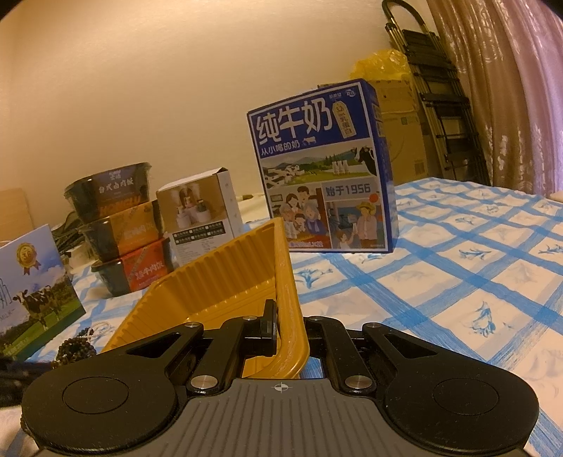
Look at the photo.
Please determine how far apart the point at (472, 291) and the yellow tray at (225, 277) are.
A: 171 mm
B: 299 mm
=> B
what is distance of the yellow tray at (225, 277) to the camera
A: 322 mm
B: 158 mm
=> A
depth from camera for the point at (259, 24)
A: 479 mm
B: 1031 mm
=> B
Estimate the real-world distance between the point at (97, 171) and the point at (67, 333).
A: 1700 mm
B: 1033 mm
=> B
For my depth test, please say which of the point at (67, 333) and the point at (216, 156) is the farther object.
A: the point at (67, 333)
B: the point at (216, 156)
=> B
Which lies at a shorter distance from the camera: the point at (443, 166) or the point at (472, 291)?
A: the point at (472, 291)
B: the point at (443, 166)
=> A
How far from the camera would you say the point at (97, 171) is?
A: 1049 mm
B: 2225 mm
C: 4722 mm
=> A
